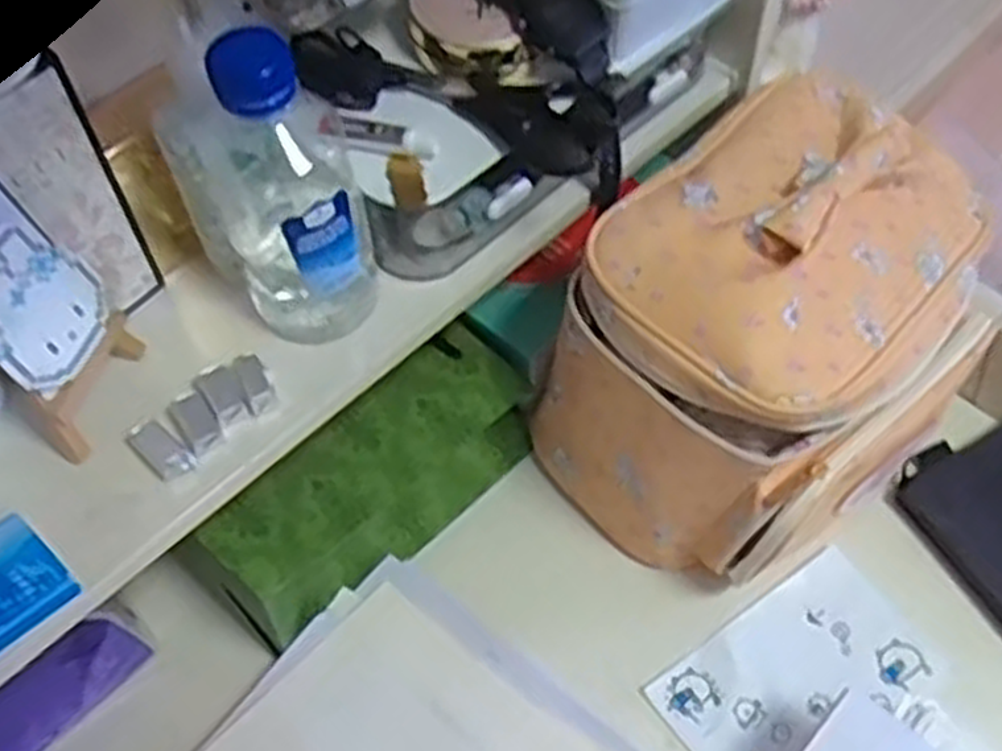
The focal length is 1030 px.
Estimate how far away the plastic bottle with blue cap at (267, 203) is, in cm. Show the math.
Edges: (225, 31), (337, 337)
True size ≈ 14.7 cm
Size in the image = √((337 - 225)² + (337 - 31)²) = 326 px
Distance = focal length · true size / size in the image = 1030 · 14.7 / 326 = 46.4 cm
